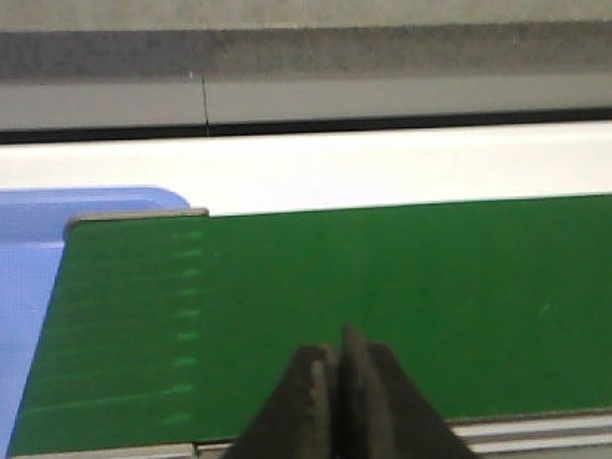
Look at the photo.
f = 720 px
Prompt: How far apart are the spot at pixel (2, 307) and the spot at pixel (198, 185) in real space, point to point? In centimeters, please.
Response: About 16.4 centimetres

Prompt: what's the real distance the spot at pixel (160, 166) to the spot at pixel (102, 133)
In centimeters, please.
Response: About 6.9 centimetres

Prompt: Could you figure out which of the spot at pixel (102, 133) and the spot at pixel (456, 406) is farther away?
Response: The spot at pixel (102, 133)

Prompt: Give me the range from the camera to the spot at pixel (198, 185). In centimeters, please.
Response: About 55.1 centimetres

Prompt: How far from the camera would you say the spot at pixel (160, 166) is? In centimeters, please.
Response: About 56.9 centimetres

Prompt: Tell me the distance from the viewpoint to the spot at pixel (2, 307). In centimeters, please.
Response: About 45.3 centimetres

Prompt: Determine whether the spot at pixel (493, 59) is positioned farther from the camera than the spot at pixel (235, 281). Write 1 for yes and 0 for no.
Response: 1

